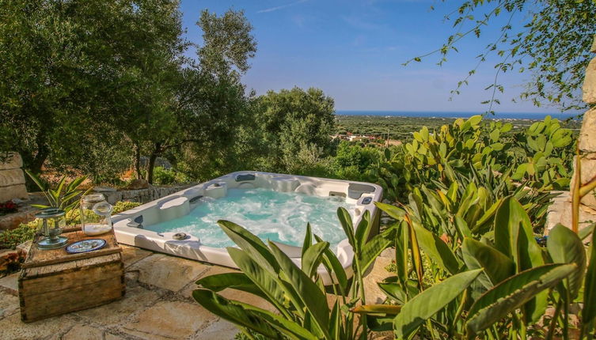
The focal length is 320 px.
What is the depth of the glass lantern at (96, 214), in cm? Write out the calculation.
Endpoints: (95, 193), (95, 235)
Physical size ≈ 32.3 cm
Apparent size = 235 - 193 = 42 px
Distance = focal length * physical size / apparent size = 320 * 32.3 / 42 = 246.1 cm
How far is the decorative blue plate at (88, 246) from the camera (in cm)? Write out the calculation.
Endpoints: (65, 249), (106, 242)
Physical size ≈ 27.8 cm
Apparent size = sqrt((106 - 65)^2 + (249 - 242)^2) = 42 px
Distance = focal length * physical size / apparent size = 320 * 27.8 / 42 = 211.8 cm
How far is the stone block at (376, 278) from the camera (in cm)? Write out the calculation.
Endpoints: (382, 256), (372, 303)
Physical size ≈ 36.2 cm
Apparent size = sqrt((382 - 372)^2 + (303 - 256)^2) = 48 px
Distance = focal length * physical size / apparent size = 320 * 36.2 / 48 = 241.3 cm
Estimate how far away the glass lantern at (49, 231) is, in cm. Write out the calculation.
Endpoints: (51, 207), (51, 249)
Physical size ≈ 28.1 cm
Apparent size = 249 - 207 = 42 px
Distance = focal length * physical size / apparent size = 320 * 28.1 / 42 = 214.1 cm
